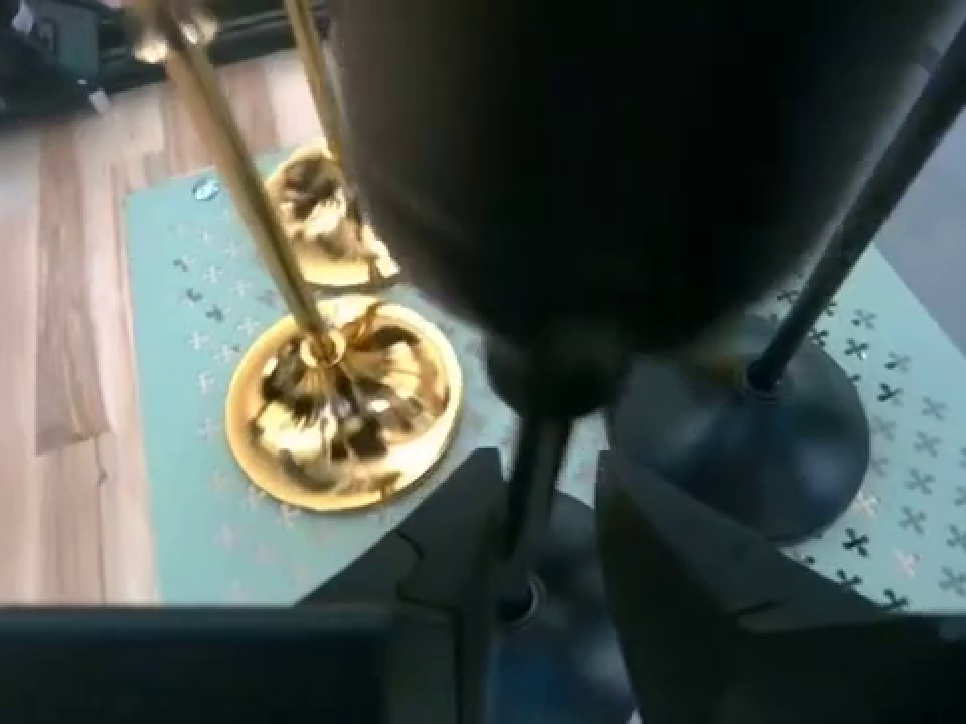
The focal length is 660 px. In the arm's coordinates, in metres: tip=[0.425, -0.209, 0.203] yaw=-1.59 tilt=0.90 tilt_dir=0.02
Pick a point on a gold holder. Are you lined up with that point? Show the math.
Gold holder: at (347, 391)
Going straight down, the gripper lands at: (531, 653)
Offset right in the image ≈ -0.049 m
Offset up in the image ≈ 0.042 m
Image right, in the arm's axes = (cos(yaw), sin(yaw)) = (cos(-1.59), sin(-1.59)) = (-0.019, -1.000)
Image up, in the arm's axes = (-sin(yaw), cos(yaw)) = (1.000, -0.019)
Move = offset right × image right + offset up × image up = -0.049 × (-0.019, -1.000) + 0.042 × (1.000, -0.019) = (0.043, 0.048) m
New position = tip + move = (0.425, -0.209) + (0.043, 0.048) = (0.468, -0.161) m
Distance to move = √(0.043² + 0.048²) = 0.064 m
Lined up (within 0.02 m)? 0.064 ≥ 0.02, so no
